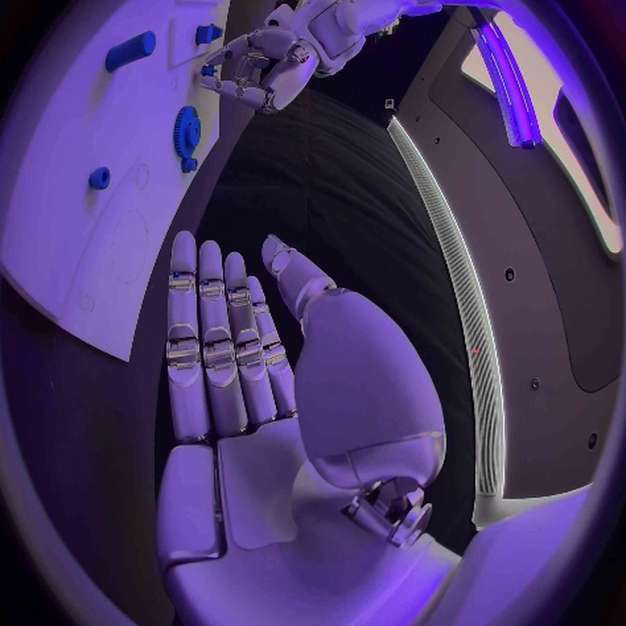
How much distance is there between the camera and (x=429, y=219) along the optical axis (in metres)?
1.718

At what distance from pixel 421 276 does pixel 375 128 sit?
6.797 ft

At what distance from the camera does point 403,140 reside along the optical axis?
1961 millimetres

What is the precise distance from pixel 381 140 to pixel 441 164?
0.830 meters

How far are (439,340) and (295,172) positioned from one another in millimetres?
1303

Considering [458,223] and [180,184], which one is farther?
[458,223]

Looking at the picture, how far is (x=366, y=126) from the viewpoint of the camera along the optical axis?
179.0 centimetres

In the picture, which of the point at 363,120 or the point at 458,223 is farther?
the point at 363,120

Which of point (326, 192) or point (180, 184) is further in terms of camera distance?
point (326, 192)

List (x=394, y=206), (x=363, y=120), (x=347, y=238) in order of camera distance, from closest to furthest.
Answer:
(x=347, y=238) < (x=394, y=206) < (x=363, y=120)

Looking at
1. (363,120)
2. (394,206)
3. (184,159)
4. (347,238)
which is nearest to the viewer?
(184,159)

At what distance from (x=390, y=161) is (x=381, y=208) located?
1.021 meters

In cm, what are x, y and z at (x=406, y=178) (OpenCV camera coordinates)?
(114.0, -130.2, 174.7)

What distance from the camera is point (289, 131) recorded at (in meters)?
0.968

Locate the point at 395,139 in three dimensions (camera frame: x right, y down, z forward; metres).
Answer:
(1.309, -2.175, 2.088)

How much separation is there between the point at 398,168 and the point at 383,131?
38.61 inches

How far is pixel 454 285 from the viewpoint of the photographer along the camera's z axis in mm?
1490

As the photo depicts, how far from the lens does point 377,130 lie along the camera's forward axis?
1.949 meters

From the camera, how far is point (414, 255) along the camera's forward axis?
122.9 cm

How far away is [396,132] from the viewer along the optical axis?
2053 mm

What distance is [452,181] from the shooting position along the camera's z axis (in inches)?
55.25

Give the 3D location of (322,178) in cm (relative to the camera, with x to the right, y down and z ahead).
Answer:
(6.3, -64.8, 95.2)

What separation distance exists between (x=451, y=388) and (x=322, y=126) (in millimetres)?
1994
